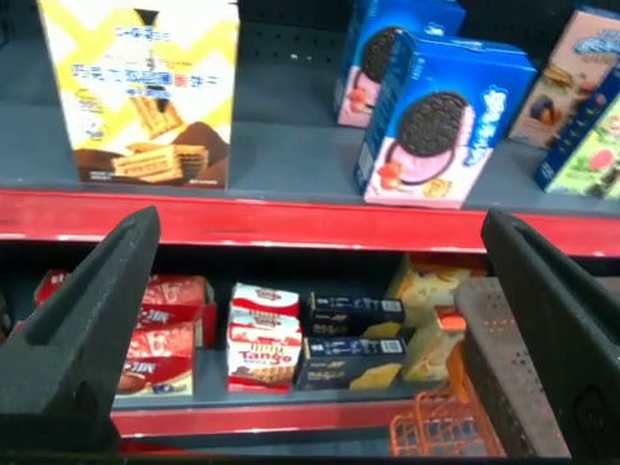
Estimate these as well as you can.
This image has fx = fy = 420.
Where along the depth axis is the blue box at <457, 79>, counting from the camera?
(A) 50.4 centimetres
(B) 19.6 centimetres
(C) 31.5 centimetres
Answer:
C
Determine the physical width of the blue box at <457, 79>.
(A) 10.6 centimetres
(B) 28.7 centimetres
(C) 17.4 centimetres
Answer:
A
